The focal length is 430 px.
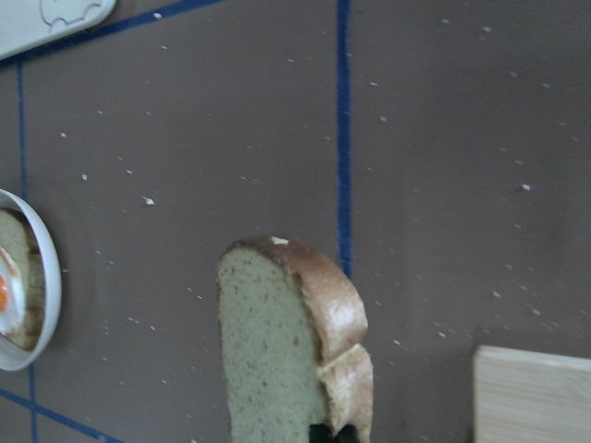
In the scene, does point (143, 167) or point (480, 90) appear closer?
point (480, 90)

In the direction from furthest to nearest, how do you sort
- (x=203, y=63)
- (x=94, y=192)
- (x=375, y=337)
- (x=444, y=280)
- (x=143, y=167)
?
(x=94, y=192)
(x=143, y=167)
(x=203, y=63)
(x=375, y=337)
(x=444, y=280)

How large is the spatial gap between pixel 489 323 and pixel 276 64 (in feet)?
0.741

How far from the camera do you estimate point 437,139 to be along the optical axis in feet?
0.853

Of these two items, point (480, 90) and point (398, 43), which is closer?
point (480, 90)

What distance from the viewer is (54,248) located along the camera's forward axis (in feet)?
1.513

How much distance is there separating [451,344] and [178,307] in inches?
8.98

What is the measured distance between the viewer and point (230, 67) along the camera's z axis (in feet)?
1.098

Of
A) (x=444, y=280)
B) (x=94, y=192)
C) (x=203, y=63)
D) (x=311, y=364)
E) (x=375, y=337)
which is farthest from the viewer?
(x=94, y=192)

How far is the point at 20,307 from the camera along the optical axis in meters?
0.450

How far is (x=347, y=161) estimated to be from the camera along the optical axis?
11.39 inches

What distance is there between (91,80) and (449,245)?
367 mm

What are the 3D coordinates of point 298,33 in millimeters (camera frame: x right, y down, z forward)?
(1, -133, 304)

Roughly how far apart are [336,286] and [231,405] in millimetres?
89

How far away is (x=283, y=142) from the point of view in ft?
1.029

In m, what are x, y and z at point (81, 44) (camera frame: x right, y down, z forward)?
(-0.214, -0.175, 0.424)

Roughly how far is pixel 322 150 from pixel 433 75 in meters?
0.085

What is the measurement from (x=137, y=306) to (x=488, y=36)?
356 millimetres

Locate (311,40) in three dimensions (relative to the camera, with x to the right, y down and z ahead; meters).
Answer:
(0.010, -0.126, 0.299)

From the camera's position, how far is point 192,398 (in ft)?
1.219

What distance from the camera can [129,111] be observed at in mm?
394

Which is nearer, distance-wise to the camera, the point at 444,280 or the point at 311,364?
the point at 311,364

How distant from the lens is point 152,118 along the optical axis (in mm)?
379
